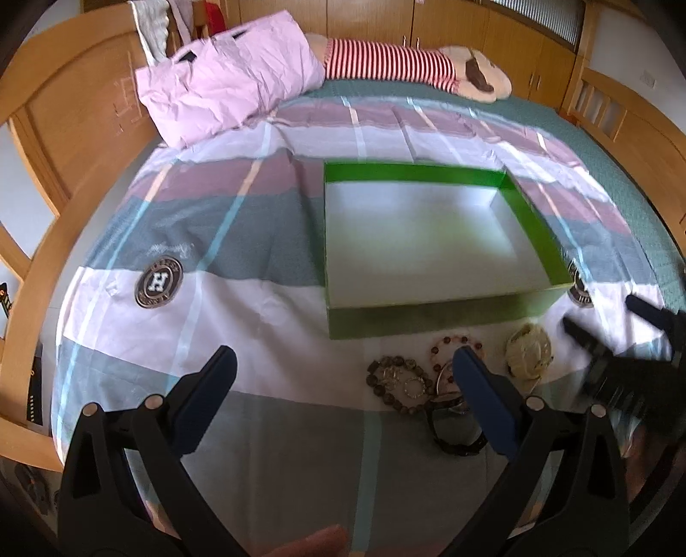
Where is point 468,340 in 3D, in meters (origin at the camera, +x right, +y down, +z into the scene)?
(0.136, 0.074, 0.257)

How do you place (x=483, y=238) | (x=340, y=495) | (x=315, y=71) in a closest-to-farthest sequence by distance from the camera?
1. (x=340, y=495)
2. (x=483, y=238)
3. (x=315, y=71)

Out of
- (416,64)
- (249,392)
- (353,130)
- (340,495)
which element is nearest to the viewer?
(340,495)

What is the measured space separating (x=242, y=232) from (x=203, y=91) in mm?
463

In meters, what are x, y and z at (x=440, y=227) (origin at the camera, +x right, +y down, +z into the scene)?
(0.136, -0.064, 0.349)

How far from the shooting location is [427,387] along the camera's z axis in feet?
0.753

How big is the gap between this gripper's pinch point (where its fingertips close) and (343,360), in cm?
12.7

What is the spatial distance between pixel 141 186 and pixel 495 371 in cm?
66.4

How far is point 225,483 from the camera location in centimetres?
16.7

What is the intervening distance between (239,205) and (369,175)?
0.653 ft

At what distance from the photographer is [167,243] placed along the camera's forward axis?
328 mm

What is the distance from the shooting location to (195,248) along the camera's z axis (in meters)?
0.322

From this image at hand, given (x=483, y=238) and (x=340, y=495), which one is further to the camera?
(x=483, y=238)

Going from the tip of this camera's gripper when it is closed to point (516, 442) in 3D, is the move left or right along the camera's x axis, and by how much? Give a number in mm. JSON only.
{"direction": "right", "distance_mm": 52}

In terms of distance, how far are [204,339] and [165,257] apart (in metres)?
0.150

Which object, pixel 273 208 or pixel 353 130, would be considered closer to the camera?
pixel 273 208

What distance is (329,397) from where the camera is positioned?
0.737 feet

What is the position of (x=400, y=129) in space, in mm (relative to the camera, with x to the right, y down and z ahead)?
(131, -325, 528)

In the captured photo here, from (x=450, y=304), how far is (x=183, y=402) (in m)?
0.204

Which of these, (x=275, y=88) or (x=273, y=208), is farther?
(x=275, y=88)

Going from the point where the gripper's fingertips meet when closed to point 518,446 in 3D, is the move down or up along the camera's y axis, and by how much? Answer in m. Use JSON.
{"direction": "down", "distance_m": 0.017}

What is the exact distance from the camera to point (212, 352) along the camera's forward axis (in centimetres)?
24.4

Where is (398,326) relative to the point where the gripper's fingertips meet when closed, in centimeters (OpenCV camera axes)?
(5.3, 1.6, 11.1)

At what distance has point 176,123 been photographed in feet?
1.445

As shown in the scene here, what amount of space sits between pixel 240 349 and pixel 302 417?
93 millimetres

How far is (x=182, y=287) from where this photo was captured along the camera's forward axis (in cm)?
28.7

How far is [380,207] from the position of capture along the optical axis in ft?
1.204
